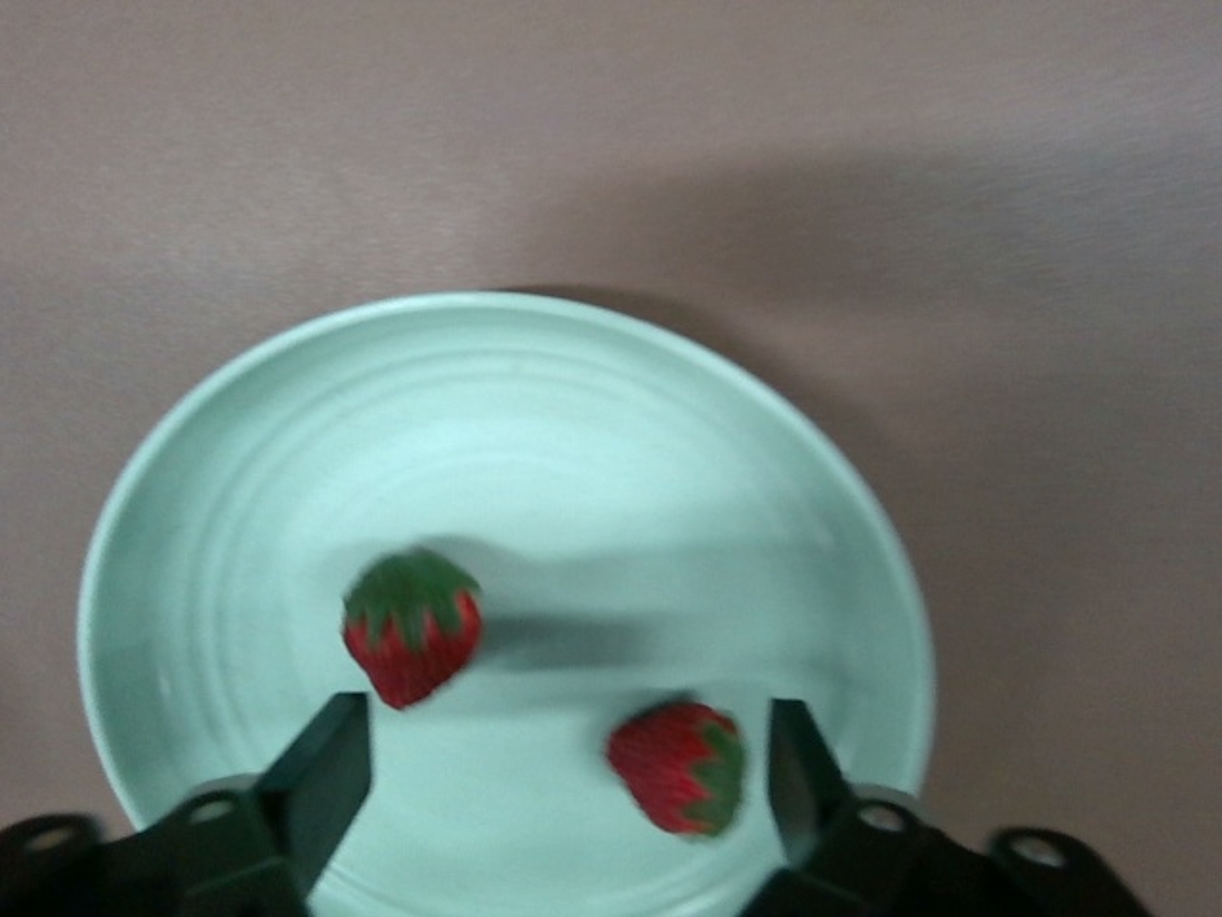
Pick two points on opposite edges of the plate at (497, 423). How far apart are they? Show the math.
Real size: about 18.9 cm
Edges: (79, 604), (923, 604)
Apparent size = 923 - 79 = 844 px
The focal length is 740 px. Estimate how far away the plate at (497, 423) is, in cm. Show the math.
Distance from the camera = focal length * real size / apparent size = 740 * 18.9 / 844 = 16.6 cm
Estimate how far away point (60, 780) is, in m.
0.215
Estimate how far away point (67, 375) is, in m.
0.180
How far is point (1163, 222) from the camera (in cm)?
16.1
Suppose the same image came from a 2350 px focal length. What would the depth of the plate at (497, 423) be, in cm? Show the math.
Distance from the camera = focal length * real size / apparent size = 2350 * 18.9 / 844 = 52.6 cm
